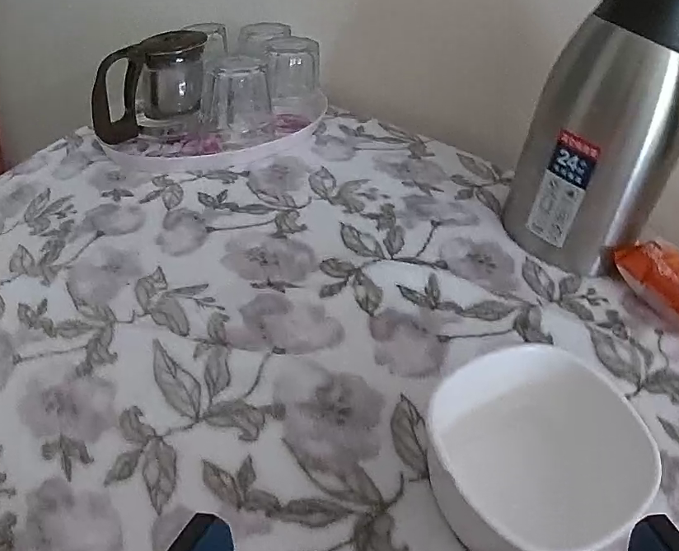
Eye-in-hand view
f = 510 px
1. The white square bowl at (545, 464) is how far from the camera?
0.256 m
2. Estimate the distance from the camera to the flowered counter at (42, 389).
0.284 m
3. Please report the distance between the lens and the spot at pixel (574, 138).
0.348 m
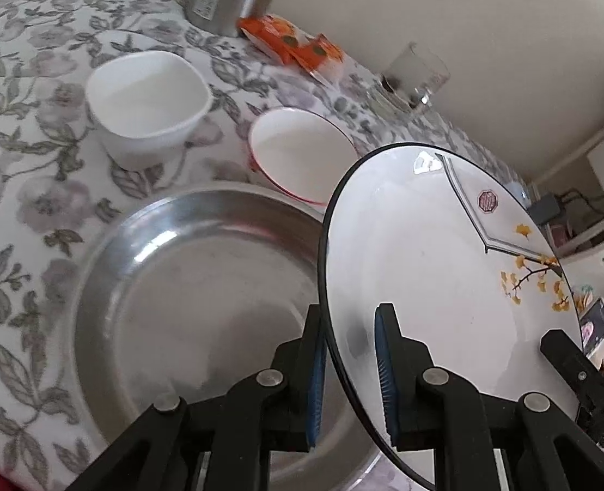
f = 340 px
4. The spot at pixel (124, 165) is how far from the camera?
0.266 m
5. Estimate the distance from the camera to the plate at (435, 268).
0.163 m
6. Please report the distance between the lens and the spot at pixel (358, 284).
0.133 m
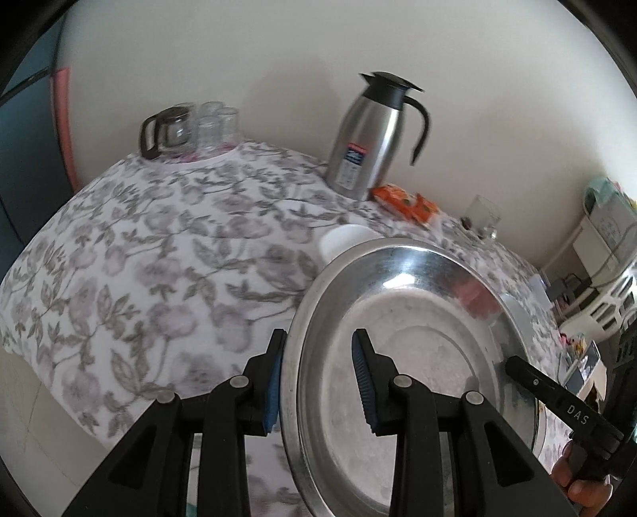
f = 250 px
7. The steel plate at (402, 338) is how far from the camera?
0.161 m
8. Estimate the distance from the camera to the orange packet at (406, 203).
0.484 m
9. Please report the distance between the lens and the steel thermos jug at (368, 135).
0.399 m
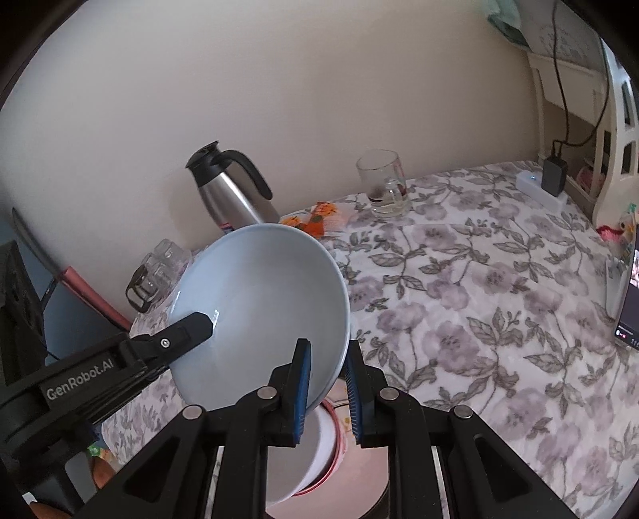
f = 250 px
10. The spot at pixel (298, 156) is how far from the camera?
0.521 m
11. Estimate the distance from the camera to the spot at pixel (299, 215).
0.516 m
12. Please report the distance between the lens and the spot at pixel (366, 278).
0.389 m
